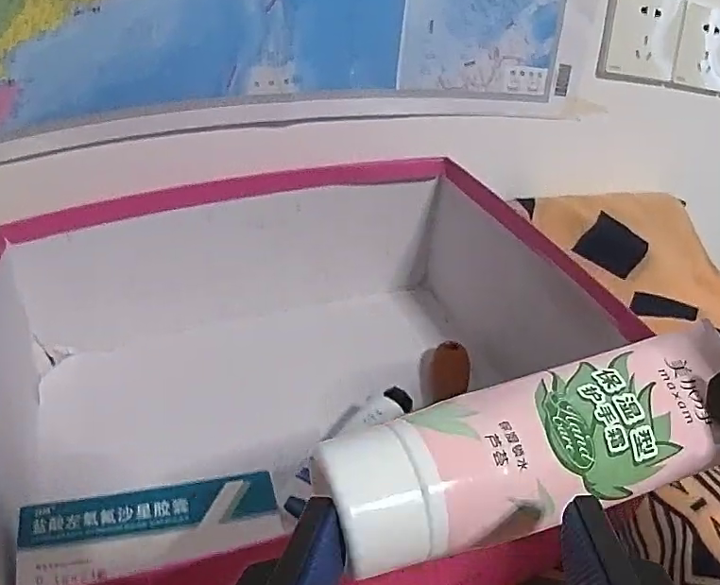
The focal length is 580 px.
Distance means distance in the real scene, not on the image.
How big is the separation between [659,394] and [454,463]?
0.07m

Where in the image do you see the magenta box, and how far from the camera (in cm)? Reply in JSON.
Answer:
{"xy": [228, 198], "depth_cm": 34.0}

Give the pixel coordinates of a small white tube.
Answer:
(374,406)

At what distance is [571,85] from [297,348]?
0.30 m

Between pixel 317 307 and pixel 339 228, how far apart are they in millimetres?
61

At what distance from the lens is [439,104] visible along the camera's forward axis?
409 mm

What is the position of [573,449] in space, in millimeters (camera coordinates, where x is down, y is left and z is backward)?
(37, -50, -127)

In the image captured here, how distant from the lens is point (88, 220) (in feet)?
1.02

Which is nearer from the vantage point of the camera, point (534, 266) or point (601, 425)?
point (601, 425)

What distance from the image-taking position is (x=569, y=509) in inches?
4.16

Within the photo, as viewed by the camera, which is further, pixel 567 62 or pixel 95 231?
pixel 567 62

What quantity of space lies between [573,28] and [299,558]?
439mm

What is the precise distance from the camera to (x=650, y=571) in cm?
7.9

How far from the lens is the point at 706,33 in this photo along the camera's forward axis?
43.2cm

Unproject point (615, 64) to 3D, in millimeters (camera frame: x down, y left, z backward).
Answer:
(-196, -203, -426)

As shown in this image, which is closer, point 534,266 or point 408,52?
point 534,266

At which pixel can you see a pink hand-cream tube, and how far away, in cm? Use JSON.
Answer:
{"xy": [549, 435], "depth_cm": 12.7}

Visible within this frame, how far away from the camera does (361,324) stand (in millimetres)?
395

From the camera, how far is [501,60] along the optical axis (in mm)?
404

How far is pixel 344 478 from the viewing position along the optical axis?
113 millimetres

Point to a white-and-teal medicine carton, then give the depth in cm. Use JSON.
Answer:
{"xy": [143, 515], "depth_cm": 21.2}
